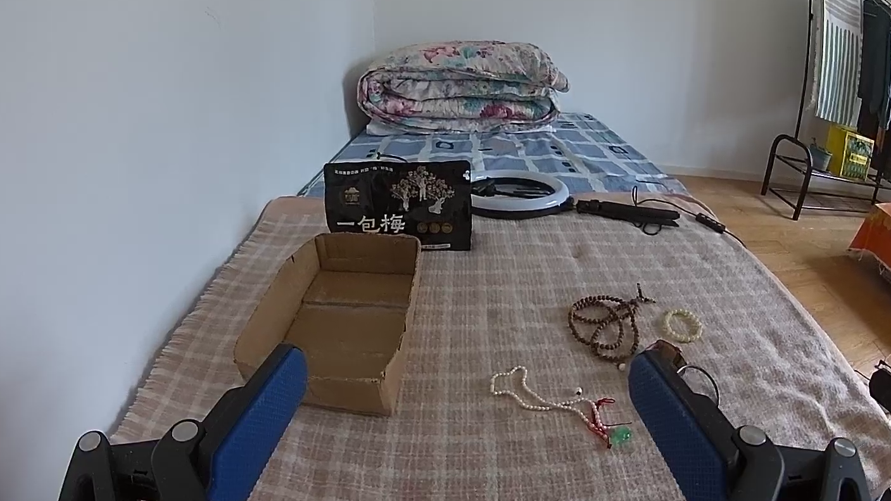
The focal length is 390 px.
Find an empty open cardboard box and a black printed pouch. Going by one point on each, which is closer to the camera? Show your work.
Empty open cardboard box: at (339, 321), depth ≈ 46.9 cm
Black printed pouch: at (399, 215), depth ≈ 61.1 cm
Depths: 46.9 < 61.1
Closer: empty open cardboard box
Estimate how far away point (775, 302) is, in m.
0.467
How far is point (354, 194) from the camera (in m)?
0.600
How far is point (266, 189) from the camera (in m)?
0.759
